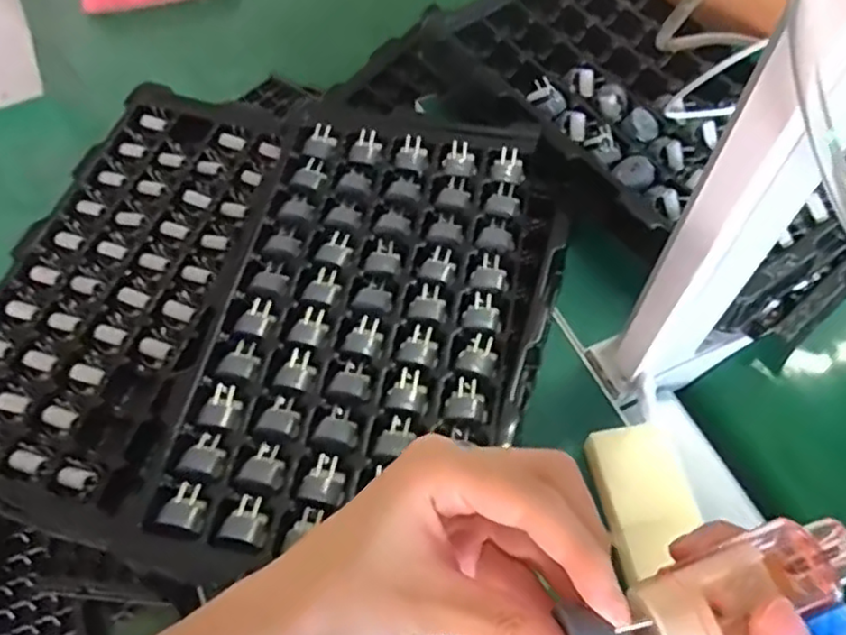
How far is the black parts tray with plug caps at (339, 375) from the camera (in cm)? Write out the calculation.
Edges: (402, 116), (217, 591)
Physical size ≈ 34.1 cm
Apparent size = sqrt((402 - 217)^2 + (591 - 116)^2) = 510 px
Focal length ≈ 670 px
Depth = focal length * physical size / apparent size = 670 * 34.1 / 510 = 44.8 cm
